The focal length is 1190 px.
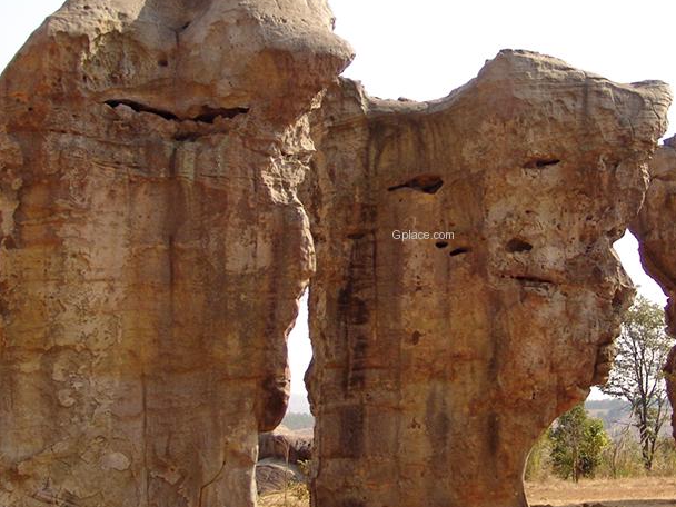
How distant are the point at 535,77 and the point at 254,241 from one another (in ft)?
14.2

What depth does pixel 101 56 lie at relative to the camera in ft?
30.4

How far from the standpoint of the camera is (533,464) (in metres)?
22.8

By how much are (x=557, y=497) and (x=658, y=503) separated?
2316 millimetres

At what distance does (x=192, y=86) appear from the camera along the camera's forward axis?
9.54 meters

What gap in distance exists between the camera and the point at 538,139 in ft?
40.2

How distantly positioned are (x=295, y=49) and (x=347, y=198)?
12.1ft

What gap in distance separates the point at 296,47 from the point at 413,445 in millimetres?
4888

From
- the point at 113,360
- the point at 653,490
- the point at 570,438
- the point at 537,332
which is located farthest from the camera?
the point at 570,438

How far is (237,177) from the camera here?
942 cm

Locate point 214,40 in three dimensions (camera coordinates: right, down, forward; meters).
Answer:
(-0.97, -1.68, 9.47)

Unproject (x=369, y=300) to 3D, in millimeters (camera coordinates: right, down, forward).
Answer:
(340, 505, 12782)

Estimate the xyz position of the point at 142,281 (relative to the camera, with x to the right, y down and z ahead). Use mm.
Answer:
(-1482, 215, 9229)

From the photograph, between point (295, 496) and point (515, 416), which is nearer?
point (515, 416)

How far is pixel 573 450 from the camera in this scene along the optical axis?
2293 cm

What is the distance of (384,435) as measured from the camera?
41.2 feet

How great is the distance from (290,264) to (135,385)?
149 cm

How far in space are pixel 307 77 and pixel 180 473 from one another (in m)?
3.22

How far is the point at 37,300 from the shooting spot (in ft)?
29.2

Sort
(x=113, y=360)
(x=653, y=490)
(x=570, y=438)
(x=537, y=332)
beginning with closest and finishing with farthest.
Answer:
1. (x=113, y=360)
2. (x=537, y=332)
3. (x=653, y=490)
4. (x=570, y=438)

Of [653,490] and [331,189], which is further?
[653,490]

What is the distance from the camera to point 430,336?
41.4ft

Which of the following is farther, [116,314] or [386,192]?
[386,192]
